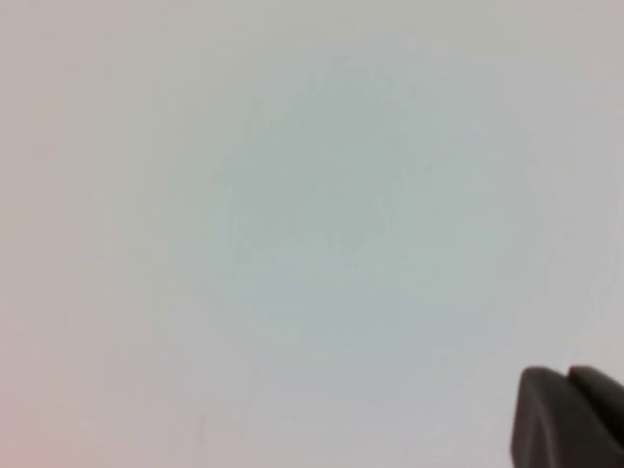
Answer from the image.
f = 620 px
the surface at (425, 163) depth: 0.486 metres
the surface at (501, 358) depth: 0.498 metres
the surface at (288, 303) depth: 0.512 metres
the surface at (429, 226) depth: 0.492 metres
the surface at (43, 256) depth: 0.530 metres
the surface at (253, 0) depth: 0.481 metres
